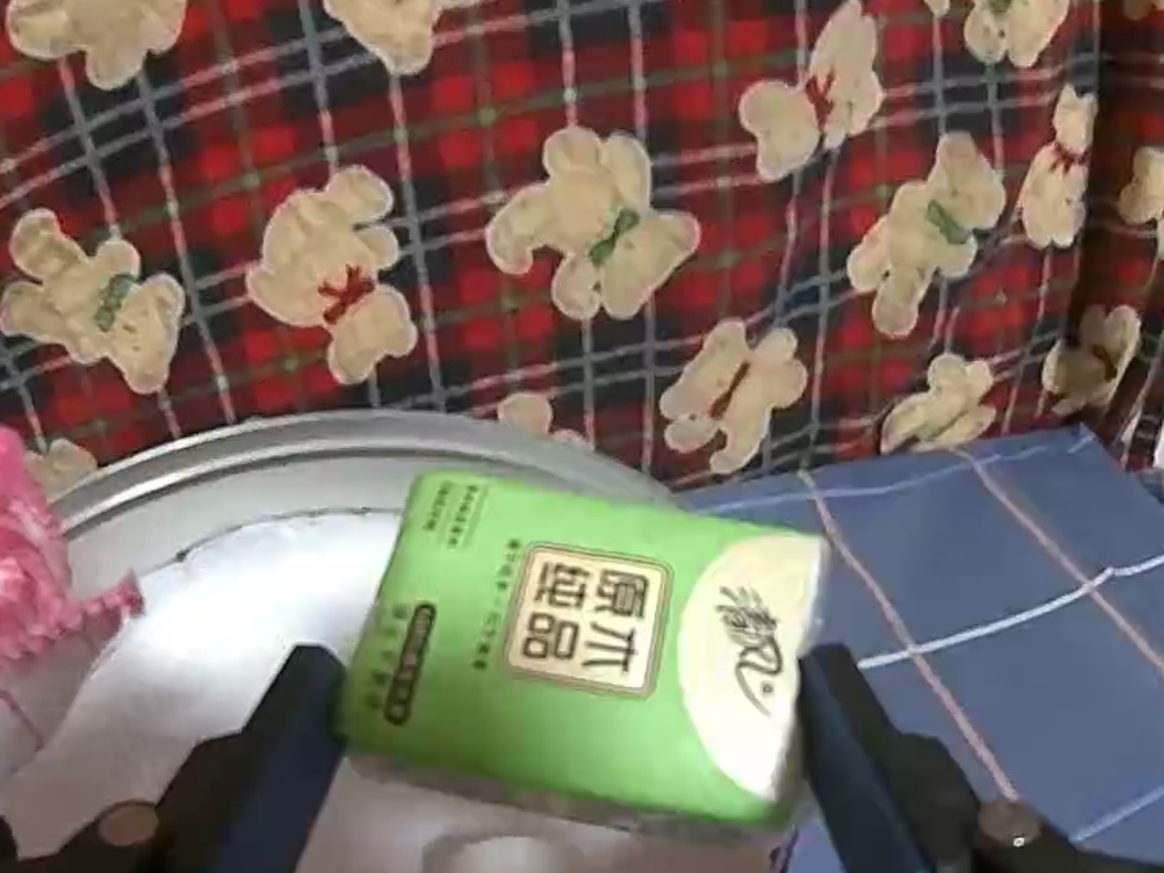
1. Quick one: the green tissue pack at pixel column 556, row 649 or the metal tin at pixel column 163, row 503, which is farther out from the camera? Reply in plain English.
Looking at the metal tin at pixel column 163, row 503 and the green tissue pack at pixel column 556, row 649, the one further back is the metal tin.
